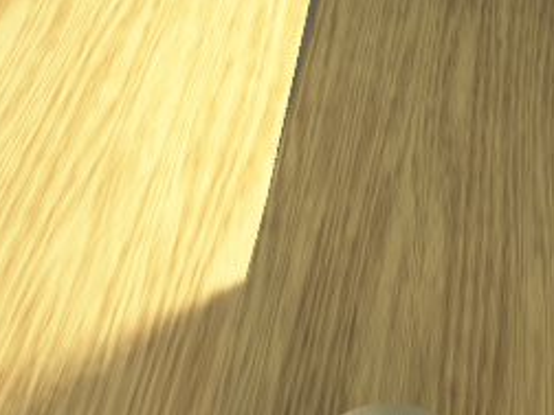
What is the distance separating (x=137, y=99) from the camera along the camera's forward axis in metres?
1.246

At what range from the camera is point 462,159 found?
0.379 m

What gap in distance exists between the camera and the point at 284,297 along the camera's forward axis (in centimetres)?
32.4

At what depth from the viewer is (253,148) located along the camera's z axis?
1226mm

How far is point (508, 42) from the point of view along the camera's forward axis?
43.0 centimetres

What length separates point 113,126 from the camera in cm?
121.2

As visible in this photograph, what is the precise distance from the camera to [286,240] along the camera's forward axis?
339mm

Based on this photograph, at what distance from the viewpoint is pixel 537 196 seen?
372 mm
